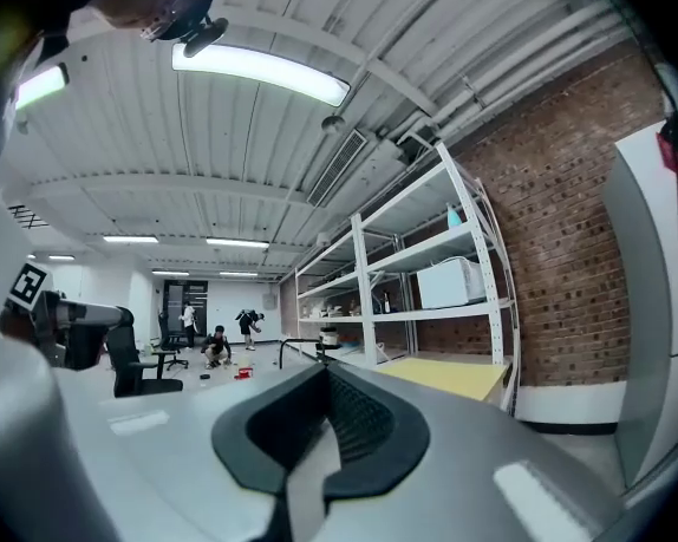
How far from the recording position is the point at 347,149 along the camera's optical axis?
64.32 inches

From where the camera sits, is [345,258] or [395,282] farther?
[345,258]

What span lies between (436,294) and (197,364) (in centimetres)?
464.3

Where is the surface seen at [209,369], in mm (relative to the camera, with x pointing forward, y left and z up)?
(2823, 2613, -1983)

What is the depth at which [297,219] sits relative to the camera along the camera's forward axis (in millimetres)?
3268

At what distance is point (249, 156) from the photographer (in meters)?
1.754

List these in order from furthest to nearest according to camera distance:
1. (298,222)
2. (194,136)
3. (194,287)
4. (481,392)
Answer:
1. (194,287)
2. (298,222)
3. (194,136)
4. (481,392)

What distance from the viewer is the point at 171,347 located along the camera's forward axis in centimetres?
255.1

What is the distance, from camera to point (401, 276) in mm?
1878

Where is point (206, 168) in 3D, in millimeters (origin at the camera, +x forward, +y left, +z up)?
(1742, 1638, 1310)

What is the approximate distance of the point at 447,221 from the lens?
1.531 m

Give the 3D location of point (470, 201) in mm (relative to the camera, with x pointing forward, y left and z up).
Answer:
(805, -697, 372)

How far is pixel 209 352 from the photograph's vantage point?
2.903 m

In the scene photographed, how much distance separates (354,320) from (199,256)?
5063 mm

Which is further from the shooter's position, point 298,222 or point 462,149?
point 298,222

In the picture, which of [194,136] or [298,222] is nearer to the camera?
[194,136]

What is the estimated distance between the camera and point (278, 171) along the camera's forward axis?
2075 mm

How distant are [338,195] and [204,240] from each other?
317.8 cm

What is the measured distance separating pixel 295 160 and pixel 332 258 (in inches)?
52.88

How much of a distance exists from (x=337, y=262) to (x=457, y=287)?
1967 millimetres

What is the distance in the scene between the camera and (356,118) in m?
1.482

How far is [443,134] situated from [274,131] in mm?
1611

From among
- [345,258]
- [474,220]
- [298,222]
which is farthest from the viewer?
[298,222]
